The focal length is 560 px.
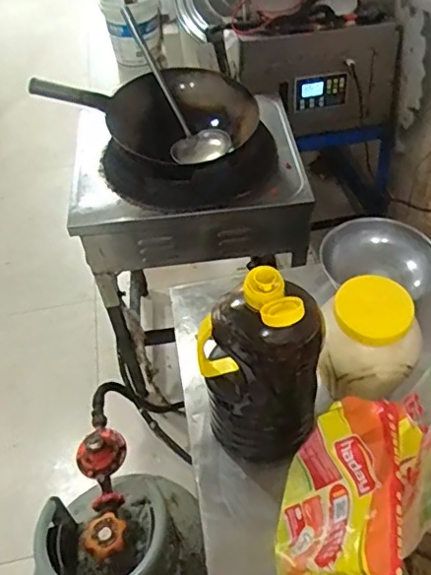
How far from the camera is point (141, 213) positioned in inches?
42.94

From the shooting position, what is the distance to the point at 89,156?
1130 mm

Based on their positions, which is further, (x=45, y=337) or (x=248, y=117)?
(x=45, y=337)

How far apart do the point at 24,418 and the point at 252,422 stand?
1097mm

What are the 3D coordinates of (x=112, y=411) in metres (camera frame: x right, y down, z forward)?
(-0.263, 0.315, 1.463)

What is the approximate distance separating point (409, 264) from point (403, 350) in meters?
0.207

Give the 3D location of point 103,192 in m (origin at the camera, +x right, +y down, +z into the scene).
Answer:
(-0.221, -0.189, 1.106)

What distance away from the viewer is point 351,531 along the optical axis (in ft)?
1.673

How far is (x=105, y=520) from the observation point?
826 mm

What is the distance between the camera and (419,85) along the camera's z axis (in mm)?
1230

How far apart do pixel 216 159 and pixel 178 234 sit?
169mm

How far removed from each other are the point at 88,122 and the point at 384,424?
2.799 feet

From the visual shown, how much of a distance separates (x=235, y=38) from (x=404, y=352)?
2.877 feet

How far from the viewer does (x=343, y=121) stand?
4.544 feet

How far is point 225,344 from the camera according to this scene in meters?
0.571

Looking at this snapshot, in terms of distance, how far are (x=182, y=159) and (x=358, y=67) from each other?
19.22 inches

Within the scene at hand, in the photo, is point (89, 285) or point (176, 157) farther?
point (89, 285)

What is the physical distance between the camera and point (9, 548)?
1.333 metres

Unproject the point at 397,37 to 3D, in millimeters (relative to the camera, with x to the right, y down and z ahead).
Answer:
(408, -560, 1209)

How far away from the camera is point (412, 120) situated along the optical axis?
1.335 m

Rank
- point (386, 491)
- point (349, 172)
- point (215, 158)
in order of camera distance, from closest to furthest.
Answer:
point (386, 491), point (215, 158), point (349, 172)

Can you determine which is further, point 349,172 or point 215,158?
point 349,172

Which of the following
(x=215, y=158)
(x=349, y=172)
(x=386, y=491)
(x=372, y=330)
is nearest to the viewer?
(x=386, y=491)
